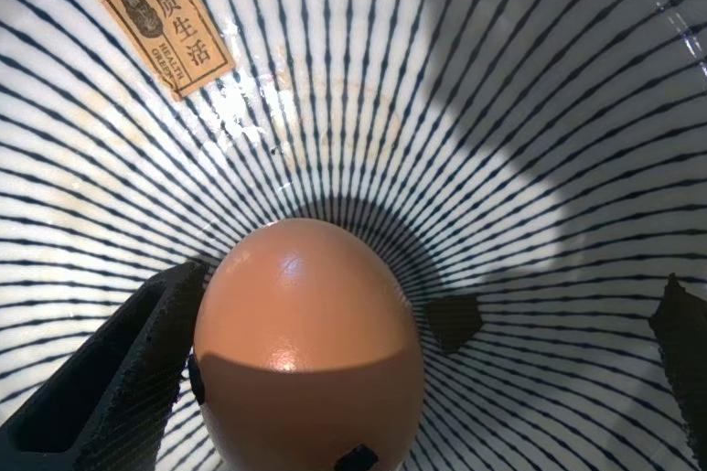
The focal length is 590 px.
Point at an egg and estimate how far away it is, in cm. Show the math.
Location: (308, 365)
Edges: (198, 372), (422, 361)
Apparent size = sqrt((422 - 198)^2 + (372 - 361)^2) = 224 px
True size: about 3.8 cm
Distance = focal length * true size / apparent size = 590 * 3.8 / 224 = 10.0 cm
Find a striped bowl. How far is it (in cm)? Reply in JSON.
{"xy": [16, 178], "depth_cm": 11.7}
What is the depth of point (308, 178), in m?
0.12
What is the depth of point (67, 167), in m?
0.12
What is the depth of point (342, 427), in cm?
9.7
